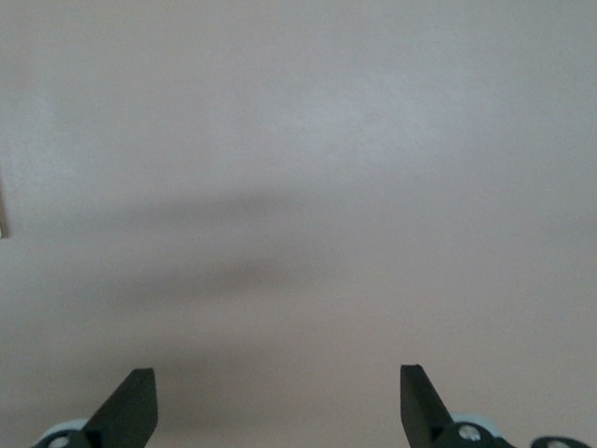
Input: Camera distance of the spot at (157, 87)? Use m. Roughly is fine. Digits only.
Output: 0.54
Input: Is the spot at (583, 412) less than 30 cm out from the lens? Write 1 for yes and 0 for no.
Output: 0
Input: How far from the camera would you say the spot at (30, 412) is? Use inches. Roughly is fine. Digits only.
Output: 25
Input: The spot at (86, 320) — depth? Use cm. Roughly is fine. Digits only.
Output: 60
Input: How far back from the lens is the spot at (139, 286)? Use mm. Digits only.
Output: 588
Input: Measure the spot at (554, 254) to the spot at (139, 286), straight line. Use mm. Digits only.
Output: 584
